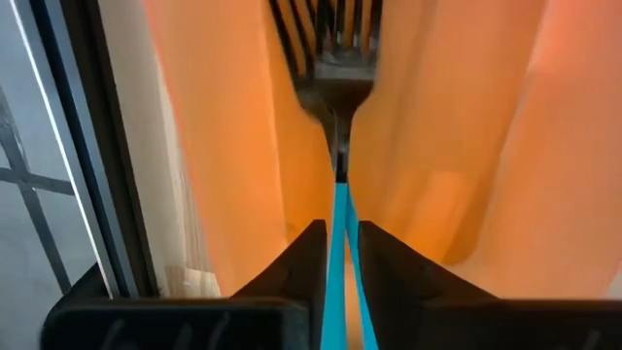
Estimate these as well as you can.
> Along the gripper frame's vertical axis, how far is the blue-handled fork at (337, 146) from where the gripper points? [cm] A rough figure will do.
2 centimetres up.
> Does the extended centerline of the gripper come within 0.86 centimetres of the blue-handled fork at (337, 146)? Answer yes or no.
No.
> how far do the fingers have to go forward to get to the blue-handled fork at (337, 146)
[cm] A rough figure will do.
Approx. 4 centimetres.
